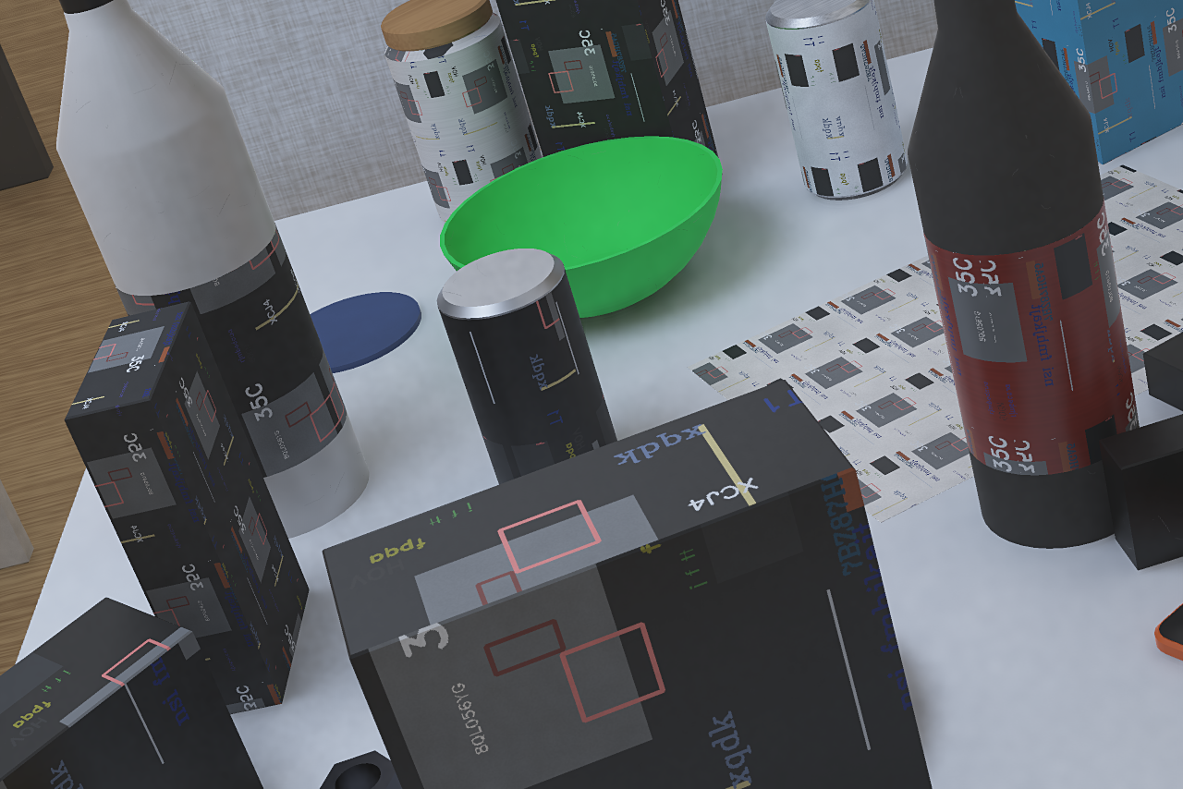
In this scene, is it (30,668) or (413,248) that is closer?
(30,668)

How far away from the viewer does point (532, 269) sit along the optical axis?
1.001 m

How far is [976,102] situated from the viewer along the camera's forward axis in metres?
0.807

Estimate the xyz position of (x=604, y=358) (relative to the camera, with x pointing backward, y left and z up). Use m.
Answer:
(-1.164, -0.008, 0.020)

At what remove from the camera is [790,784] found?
64.5 cm

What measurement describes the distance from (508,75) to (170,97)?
0.390 metres

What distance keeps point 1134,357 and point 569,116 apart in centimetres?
43.2

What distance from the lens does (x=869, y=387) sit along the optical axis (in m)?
1.059

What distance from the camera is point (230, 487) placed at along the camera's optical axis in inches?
37.37

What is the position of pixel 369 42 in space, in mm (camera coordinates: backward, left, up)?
(-1478, 163, 258)

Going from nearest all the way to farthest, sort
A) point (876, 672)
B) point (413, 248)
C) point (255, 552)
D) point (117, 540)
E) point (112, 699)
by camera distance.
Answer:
1. point (876, 672)
2. point (112, 699)
3. point (255, 552)
4. point (117, 540)
5. point (413, 248)

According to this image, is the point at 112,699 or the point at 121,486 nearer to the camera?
the point at 112,699

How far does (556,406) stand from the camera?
3.302 feet

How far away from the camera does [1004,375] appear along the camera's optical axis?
0.859 m

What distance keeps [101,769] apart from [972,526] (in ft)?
1.316

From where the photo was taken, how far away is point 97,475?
89.2 cm

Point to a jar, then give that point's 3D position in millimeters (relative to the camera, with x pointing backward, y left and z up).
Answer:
(458, 95), at (-1314, 86, 194)

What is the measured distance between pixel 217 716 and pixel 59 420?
7.038ft
